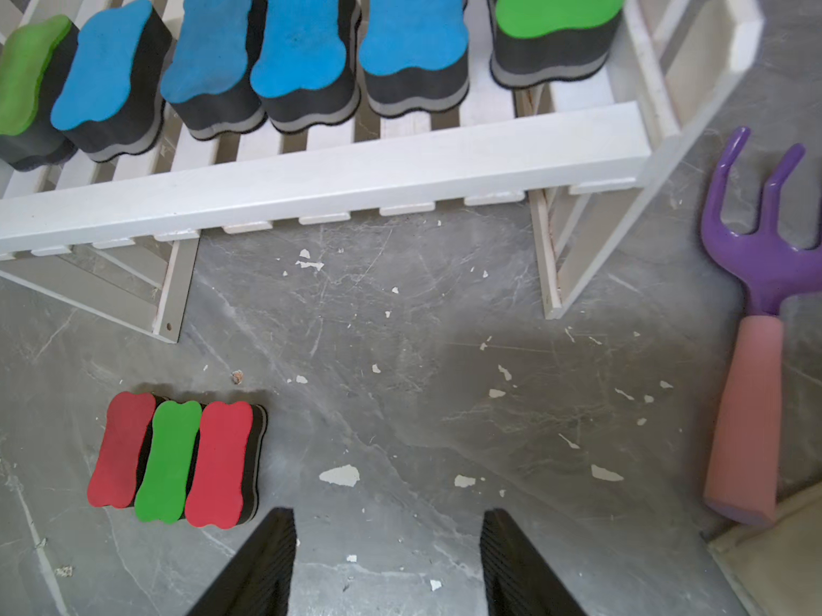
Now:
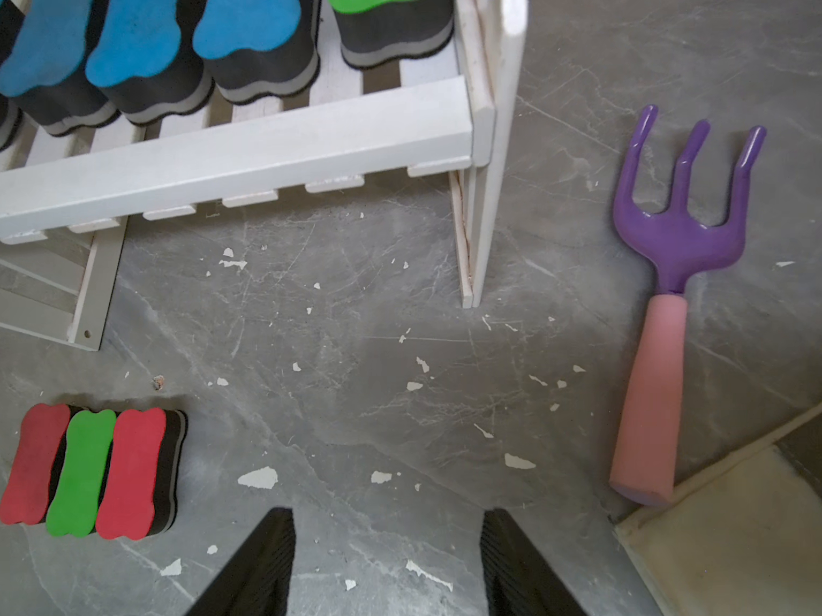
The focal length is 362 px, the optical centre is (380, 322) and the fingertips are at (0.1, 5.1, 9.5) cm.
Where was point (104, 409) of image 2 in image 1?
[189, 400]
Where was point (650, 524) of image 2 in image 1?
[748, 543]
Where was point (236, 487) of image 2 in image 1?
[318, 483]
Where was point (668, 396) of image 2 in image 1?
[766, 416]
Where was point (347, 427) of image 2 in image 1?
[429, 431]
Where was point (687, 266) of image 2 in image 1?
[780, 288]
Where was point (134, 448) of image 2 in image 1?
[221, 439]
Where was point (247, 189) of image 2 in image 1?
[407, 200]
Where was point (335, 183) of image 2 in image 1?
[495, 197]
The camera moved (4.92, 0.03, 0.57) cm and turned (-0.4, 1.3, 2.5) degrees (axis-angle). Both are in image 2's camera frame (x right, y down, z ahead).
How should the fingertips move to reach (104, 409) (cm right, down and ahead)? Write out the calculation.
Match in image 1: (189, 400)
Lens distortion: small
Corrected for the turn = (189, 400) rotated by (0.4, -1.3, -2.5) degrees = (182, 407)
Shift in x = 182 - 104 = 78 px
Pixels from centre = 182 - 380 = -198 px
Depth = (focal length × move right - pixels from centre × move ahead) / shift = (362 × 4.92 - (-198) × 0.57) / 78 = (1781.04 - (-112.86)) / 78 = 1893.9 / 78 = 24.3 cm
Right of the camera ≈ -18.7 cm
Down from the camera ≈ 5.5 cm
Offset = (right, down, depth) - fingertips = (-18.7, 5.5, 24.3) - (0.1, 5.1, 9.5) = (-18.8, 0.4, 14.8) cm
Is that point where the fingertips would close? no
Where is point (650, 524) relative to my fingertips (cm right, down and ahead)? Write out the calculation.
Match in image 1: (748, 543)
Lens distortion: small
Corrected for the turn = (748, 543) rotated by (0.4, -1.3, -2.5) degrees = (739, 519)
Shift in x = 739 - 650 = 89 px
Pixels from centre = 739 - 380 = 359 px
Depth = (focal length × move right - pixels from centre × move ahead) / shift = (362 × 4.92 - 359 × 0.57) / 89 = (1781.04 - 204.63) / 89 = 1576.41 / 89 = 17.7 cm
Right of the camera ≈ 13.2 cm
Down from the camera ≈ 9.2 cm
Offset = (right, down, depth) - fingertips = (13.2, 9.2, 17.7) - (0.1, 5.1, 9.5) = (13.1, 4.1, 8.2) cm
Is that point where the fingertips would close? no
